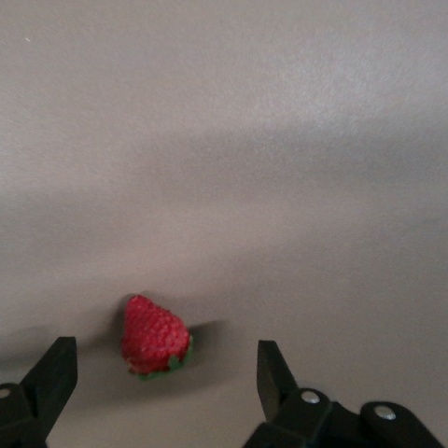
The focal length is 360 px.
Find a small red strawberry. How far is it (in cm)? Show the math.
Position in the image: (156, 340)
Opposite edges: (124, 326), (184, 361)
Span in pixels = √((184 − 124)² + (361 − 326)²) = 69 px
Actual span ≈ 2.9 cm
Depth = focal length × actual span ÷ span in pixels = 360 × 2.9 ÷ 69 = 15.1 cm
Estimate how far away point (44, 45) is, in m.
0.145
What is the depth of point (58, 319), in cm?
16.6
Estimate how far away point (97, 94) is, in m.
0.151
